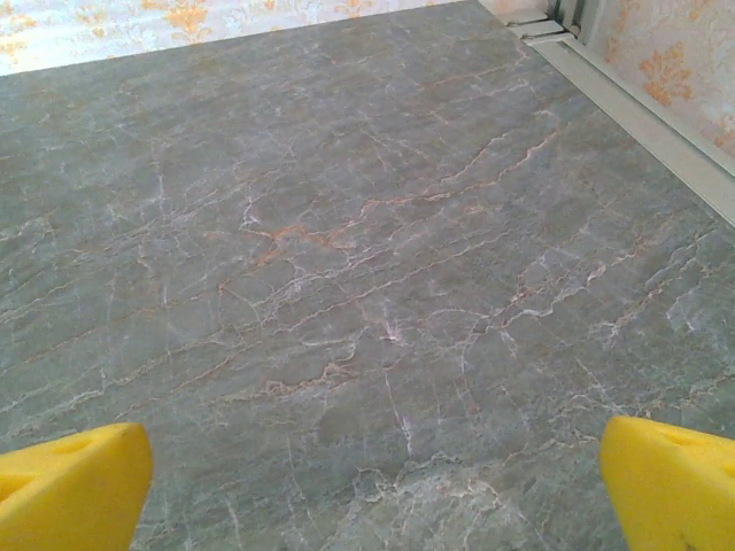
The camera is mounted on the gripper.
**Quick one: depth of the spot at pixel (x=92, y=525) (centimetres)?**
Around 7.7 centimetres.

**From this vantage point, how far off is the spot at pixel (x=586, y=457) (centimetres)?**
It's roughly 14.8 centimetres from the lens.

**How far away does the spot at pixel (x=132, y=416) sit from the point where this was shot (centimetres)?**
Around 16.8 centimetres.

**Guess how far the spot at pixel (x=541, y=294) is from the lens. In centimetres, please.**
The depth is 19.2 centimetres.

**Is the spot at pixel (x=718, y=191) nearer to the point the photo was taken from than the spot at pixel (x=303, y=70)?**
yes

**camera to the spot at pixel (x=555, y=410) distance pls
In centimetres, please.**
Roughly 15.8 centimetres from the viewpoint.

